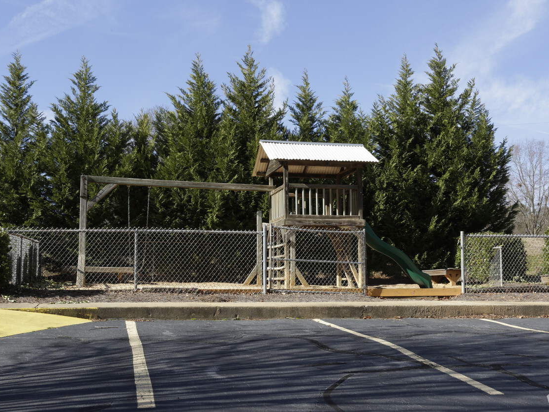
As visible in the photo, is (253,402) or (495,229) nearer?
(253,402)

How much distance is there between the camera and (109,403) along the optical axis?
3501mm

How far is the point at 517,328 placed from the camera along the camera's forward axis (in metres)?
7.67

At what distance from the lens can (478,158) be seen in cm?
1741

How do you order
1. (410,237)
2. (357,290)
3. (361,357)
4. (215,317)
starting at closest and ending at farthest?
(361,357) < (215,317) < (357,290) < (410,237)

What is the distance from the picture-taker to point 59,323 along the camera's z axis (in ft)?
23.0

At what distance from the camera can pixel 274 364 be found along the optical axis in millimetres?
4758

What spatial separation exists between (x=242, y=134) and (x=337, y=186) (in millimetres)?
5311

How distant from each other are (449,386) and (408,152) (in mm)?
14312

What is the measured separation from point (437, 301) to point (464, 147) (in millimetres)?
8715

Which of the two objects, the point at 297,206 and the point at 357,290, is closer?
the point at 357,290

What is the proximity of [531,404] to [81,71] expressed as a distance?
16.6m

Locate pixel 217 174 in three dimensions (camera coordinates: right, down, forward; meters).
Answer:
(-1.88, -1.02, 16.22)

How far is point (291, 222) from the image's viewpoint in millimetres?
12563

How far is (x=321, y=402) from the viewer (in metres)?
3.66

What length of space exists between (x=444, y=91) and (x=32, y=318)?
15.8m

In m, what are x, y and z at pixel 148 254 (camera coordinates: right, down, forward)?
(-4.12, 1.57, 16.00)

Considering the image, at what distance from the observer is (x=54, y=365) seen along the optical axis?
4581 millimetres

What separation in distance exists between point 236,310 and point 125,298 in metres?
2.32

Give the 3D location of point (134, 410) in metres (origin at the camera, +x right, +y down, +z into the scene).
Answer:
(-0.97, 1.41, 3.38)

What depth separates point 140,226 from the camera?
52.3 feet

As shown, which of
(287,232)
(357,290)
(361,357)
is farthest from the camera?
(287,232)

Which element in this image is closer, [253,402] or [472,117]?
[253,402]
